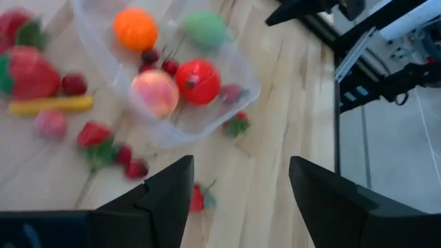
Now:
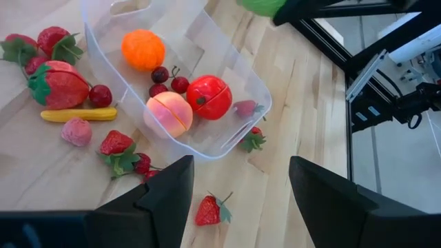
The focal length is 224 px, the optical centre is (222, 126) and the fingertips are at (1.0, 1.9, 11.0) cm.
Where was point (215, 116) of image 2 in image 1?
[202, 101]
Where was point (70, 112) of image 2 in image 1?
[41, 103]
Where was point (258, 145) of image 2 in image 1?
[244, 129]
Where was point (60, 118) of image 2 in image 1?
[31, 110]
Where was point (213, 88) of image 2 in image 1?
[202, 73]
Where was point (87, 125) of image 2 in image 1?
[60, 117]
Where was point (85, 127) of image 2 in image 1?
[58, 118]
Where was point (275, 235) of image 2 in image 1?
[261, 219]
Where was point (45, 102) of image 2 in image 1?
[11, 92]
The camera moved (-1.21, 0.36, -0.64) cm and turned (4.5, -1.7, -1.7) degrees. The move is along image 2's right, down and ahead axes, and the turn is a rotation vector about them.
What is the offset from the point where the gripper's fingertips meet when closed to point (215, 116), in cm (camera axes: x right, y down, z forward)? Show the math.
Match in image 1: (202, 101)
Lens distortion: small
Without the rotation = (202, 101) rotated by (-4.5, 1.7, 1.7) degrees = (209, 118)
Disparity in x = 209 - 215 = -6 px, too small to triangulate
Depth by eye ~ 29.3 cm
Right of the camera = (x - centre x) * depth / focal length = (215 - 222) * 29.3 / 224 = -0.9 cm
Down from the camera = (y - centre y) * depth / focal length = (116 - 126) * 29.3 / 224 = -1.3 cm
Offset = (right, down, depth) - fingertips = (-0.9, -1.3, 29.3) - (1.0, 1.9, 11.0) = (-1.9, -3.2, 18.3) cm
Between the fingers? no
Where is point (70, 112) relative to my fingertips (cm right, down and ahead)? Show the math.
Match in image 1: (41, 103)
Lens distortion: small
Without the rotation = (41, 103) rotated by (-4.5, 1.7, 1.7) degrees = (53, 116)
Disparity in x = 53 - 70 = -17 px
Pixels from centre = 53 - 222 = -169 px
Depth = (focal length * move right - pixels from centre * move ahead) / disparity = (224 * (-1.21) - (-169) * (-0.64)) / (-17) = (-271.04 - 108.16) / (-17) = -379.2 / (-17) = 22.3 cm
Right of the camera ~ -15.3 cm
Down from the camera ~ -1.4 cm
Offset = (right, down, depth) - fingertips = (-15.3, -1.4, 22.3) - (1.0, 1.9, 11.0) = (-16.3, -3.3, 11.3) cm
Between the fingers? no
